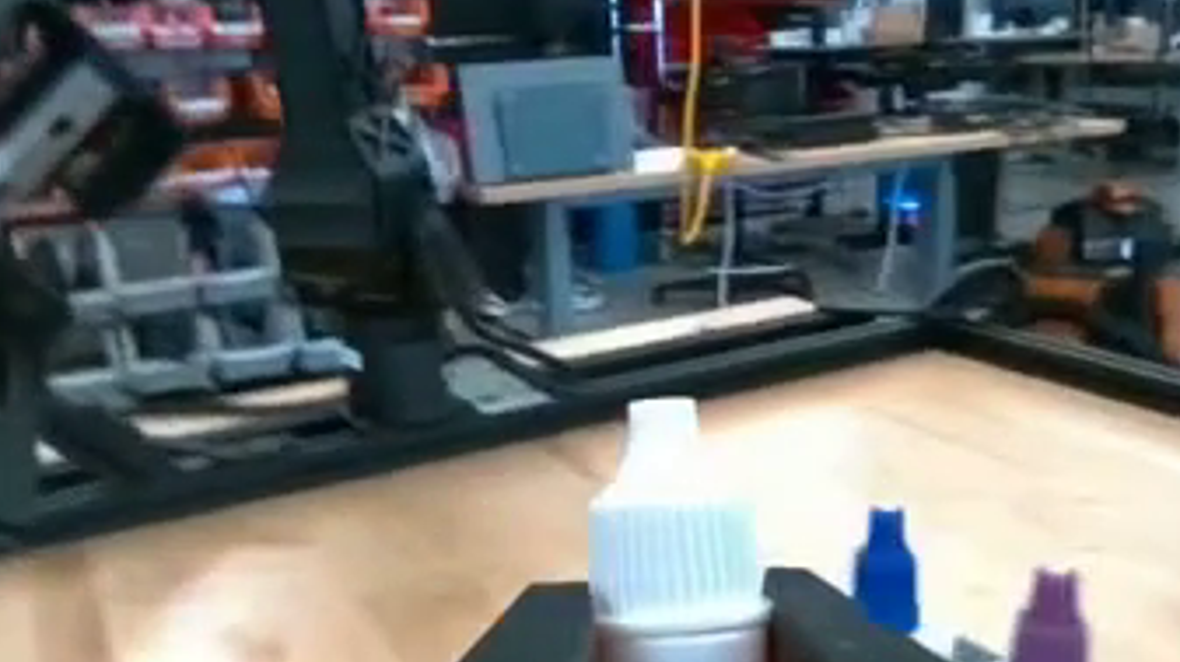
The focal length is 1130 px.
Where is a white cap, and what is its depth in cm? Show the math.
Position in the image: (681, 604)
Edges: (589, 558), (755, 532)
Size in pixels = √((755 - 589)² + (558 - 532)²) = 168 px
True size ≈ 1.5 cm
Depth = focal length · true size / size in pixels = 1130 · 1.5 / 168 = 10.1 cm
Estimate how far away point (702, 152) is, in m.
2.390
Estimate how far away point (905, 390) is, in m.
0.671
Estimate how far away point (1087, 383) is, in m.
0.658
